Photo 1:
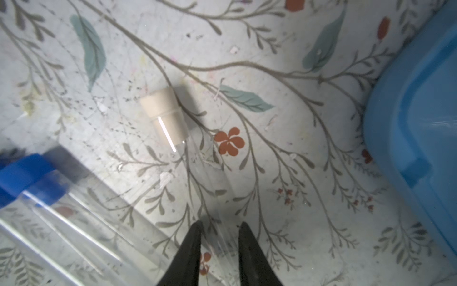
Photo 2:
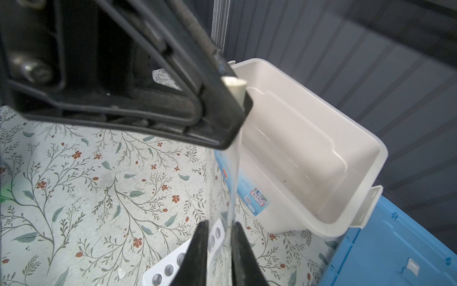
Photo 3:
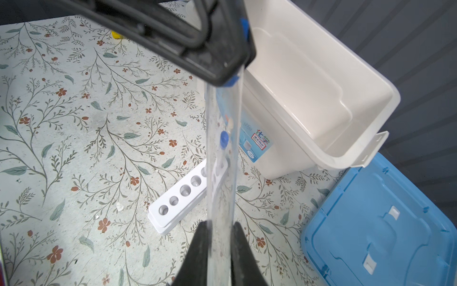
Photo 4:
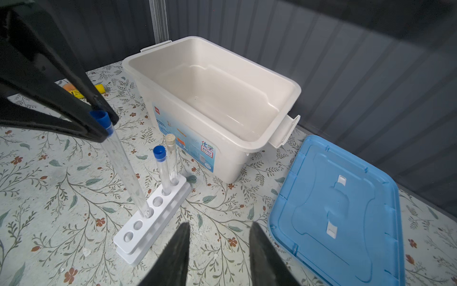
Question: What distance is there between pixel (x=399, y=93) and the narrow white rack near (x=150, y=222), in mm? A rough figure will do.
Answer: around 585 mm

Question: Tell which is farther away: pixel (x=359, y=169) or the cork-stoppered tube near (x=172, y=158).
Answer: pixel (x=359, y=169)

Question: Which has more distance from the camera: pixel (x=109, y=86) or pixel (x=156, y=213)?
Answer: pixel (x=109, y=86)

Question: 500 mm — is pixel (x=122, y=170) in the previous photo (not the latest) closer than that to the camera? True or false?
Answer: true

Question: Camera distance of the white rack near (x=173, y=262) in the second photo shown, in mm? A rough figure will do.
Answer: around 247 mm

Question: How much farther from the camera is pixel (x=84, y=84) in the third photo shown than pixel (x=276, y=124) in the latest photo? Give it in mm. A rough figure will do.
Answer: 95 mm

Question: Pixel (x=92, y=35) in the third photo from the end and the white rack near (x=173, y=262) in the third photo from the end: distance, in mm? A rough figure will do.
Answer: around 286 mm

